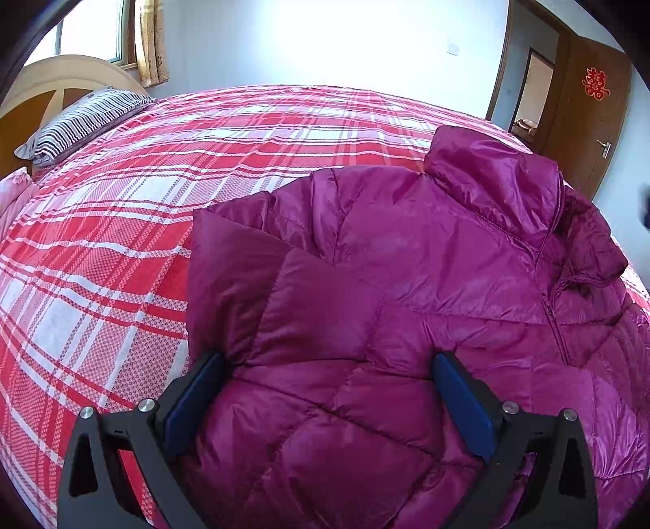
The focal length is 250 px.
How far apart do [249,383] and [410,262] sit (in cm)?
10.2

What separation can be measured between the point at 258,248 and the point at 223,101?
2.197 feet

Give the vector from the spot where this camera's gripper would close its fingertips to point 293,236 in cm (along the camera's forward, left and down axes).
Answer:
(1.4, 2.0, -5.7)

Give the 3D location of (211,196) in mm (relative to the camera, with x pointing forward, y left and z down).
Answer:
(203, 105, -71)

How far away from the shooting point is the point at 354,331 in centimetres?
11.2

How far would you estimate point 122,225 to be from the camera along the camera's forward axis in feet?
0.571

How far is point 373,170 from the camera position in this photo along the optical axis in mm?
169

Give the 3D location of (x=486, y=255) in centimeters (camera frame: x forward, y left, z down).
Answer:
(13.8, -10.1, -1.3)

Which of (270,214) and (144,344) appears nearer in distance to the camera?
(144,344)

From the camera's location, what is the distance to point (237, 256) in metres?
0.115

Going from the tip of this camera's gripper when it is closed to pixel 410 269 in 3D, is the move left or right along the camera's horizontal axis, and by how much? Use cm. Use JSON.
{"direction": "right", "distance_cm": 4.5}

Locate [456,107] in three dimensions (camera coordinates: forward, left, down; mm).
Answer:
(1421, -975, -1273)

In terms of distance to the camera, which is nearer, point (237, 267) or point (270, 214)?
point (237, 267)

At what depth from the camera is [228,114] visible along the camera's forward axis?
0.412 metres

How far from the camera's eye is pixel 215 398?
3.50 inches

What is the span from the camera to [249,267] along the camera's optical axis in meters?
0.114

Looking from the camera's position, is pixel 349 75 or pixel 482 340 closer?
pixel 482 340

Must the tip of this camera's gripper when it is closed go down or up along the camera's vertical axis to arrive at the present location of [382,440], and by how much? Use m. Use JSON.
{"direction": "down", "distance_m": 0.031}

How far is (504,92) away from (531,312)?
123.54 inches

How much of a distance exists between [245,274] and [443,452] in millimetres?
116

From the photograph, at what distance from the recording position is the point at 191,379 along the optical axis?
0.078m

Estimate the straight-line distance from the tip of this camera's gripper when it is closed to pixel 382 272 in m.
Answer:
0.047

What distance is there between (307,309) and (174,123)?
547mm

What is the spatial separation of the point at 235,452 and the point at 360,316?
80mm

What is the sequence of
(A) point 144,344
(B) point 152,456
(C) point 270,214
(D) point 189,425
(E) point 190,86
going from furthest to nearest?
(E) point 190,86 → (C) point 270,214 → (A) point 144,344 → (D) point 189,425 → (B) point 152,456

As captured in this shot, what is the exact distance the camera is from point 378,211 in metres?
0.154

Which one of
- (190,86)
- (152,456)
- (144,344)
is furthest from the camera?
(190,86)
